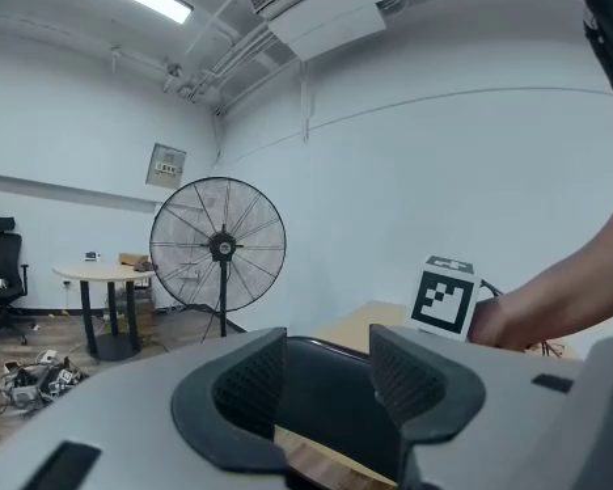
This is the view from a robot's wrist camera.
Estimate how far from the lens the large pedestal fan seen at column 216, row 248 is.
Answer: 114.5 centimeters
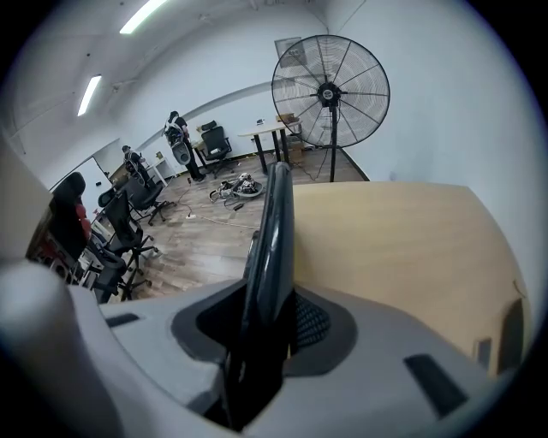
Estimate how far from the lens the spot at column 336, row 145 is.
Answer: 89.5 centimeters
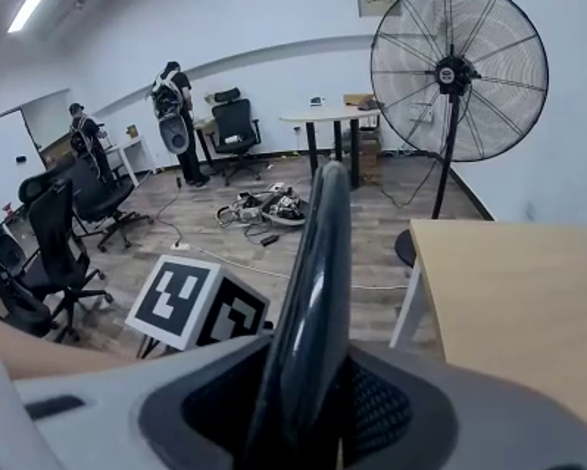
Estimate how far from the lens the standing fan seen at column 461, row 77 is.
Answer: 67.2 centimeters
